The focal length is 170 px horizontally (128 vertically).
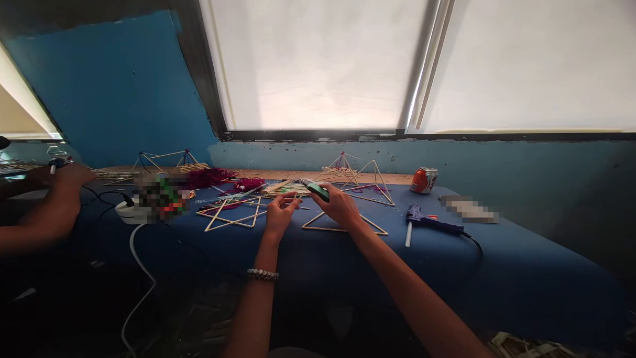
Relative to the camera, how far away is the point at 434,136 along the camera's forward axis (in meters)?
0.860

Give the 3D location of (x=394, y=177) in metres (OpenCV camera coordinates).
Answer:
(0.360, -0.010, 0.826)

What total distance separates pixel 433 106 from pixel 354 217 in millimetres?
813

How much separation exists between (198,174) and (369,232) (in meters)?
0.735

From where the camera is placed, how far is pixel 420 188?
61.8 cm

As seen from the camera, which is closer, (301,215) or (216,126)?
(301,215)

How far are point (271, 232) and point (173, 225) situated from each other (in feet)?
0.876

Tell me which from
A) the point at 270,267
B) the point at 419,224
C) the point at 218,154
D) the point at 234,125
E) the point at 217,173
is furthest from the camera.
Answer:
the point at 218,154

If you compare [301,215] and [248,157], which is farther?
[248,157]

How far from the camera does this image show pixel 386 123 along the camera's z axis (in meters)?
0.825

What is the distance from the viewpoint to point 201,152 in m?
0.990

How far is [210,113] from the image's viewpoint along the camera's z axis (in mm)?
848

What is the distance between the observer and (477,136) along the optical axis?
847 mm

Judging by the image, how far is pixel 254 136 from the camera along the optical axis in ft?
2.966

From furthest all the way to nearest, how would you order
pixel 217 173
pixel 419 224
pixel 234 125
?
pixel 234 125
pixel 217 173
pixel 419 224

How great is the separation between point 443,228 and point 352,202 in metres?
0.216

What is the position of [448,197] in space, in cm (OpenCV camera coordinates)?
(43.5, 8.3, 60.0)

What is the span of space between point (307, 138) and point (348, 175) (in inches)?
14.57

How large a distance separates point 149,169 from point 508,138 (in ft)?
5.866

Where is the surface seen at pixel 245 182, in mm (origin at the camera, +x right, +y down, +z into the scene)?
(-290, 19, 636)

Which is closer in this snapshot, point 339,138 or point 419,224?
point 419,224

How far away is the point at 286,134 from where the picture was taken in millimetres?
880

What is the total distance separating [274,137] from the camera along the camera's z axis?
0.898m
